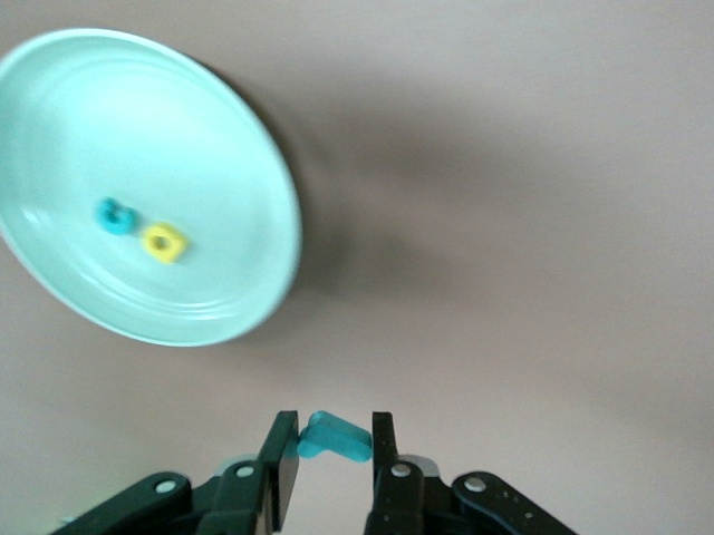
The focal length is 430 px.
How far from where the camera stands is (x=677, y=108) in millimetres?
224

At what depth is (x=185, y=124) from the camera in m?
0.25

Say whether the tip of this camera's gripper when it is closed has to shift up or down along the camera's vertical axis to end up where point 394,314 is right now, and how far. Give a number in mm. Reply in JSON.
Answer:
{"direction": "up", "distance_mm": 32}

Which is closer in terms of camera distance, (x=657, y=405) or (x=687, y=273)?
(x=687, y=273)

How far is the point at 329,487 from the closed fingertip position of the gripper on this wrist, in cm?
28.5

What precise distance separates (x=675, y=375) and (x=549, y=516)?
0.903 feet

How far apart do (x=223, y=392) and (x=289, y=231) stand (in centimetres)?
18.2

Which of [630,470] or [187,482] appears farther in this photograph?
[630,470]

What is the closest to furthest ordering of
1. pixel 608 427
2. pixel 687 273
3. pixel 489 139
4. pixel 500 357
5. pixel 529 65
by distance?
pixel 529 65, pixel 489 139, pixel 687 273, pixel 500 357, pixel 608 427

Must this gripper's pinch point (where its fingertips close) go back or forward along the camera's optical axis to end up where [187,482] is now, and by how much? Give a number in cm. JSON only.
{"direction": "back", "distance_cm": 5.2}

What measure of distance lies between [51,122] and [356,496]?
38.8 centimetres

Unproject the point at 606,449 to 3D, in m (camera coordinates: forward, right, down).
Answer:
(0.345, 0.198, 0.143)

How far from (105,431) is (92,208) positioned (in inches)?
9.50

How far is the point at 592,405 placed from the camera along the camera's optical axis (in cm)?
32.5

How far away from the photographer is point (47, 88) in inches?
9.65

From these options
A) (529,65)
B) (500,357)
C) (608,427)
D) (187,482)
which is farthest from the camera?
(608,427)

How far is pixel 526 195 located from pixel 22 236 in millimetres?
324

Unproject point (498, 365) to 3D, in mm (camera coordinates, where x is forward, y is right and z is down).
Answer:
(317, 101, 68)

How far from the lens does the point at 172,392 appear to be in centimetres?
37.4

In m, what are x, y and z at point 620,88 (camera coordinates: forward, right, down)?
(0.223, 0.135, -0.096)

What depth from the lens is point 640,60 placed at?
21.6cm

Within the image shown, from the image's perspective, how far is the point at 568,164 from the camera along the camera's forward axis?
24.4 centimetres

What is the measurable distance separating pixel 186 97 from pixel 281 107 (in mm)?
54

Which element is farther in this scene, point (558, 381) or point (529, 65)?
point (558, 381)

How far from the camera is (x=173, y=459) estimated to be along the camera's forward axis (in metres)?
0.42

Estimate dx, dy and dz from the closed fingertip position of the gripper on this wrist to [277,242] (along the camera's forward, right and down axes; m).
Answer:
(0.108, -0.042, -0.081)

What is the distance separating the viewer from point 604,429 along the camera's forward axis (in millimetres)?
335
